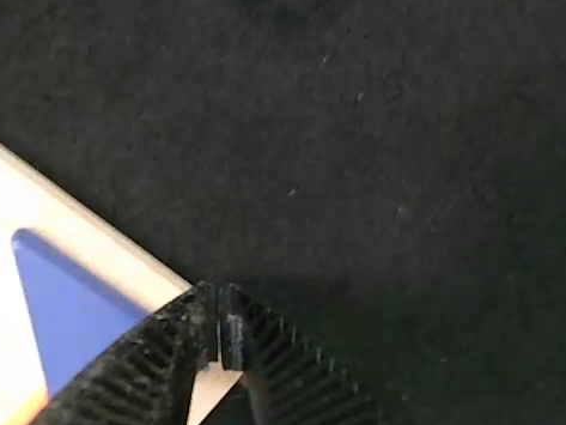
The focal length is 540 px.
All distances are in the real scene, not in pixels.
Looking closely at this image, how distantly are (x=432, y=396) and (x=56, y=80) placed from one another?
12.4 cm

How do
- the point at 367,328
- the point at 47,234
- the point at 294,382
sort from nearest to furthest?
1. the point at 294,382
2. the point at 47,234
3. the point at 367,328

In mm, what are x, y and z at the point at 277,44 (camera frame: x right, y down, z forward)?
(-1, -38, 125)

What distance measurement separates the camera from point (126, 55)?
12.0 cm

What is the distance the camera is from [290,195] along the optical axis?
13.2 cm

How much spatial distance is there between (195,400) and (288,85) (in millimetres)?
78

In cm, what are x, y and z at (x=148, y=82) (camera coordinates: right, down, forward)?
(-3.0, -2.9, 12.2)

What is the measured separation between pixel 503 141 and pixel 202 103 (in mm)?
75

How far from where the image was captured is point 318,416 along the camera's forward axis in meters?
0.090

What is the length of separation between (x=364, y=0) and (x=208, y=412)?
105 millimetres

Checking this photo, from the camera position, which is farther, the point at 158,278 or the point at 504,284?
the point at 504,284

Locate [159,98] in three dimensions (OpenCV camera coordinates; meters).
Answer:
(-0.028, -0.026, 0.123)

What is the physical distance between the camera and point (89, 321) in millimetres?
122

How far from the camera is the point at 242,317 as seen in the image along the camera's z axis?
11.7cm

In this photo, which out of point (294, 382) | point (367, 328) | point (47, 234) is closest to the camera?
point (294, 382)

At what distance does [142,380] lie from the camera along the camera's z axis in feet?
0.313

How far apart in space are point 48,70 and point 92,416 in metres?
0.074

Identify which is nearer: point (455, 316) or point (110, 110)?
point (110, 110)

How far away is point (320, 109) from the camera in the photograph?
130 mm

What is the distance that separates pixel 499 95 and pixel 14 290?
12.5 cm

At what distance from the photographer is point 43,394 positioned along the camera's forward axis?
12.9 centimetres

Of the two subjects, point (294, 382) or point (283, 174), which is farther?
point (283, 174)

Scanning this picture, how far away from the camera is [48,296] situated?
12.0 centimetres
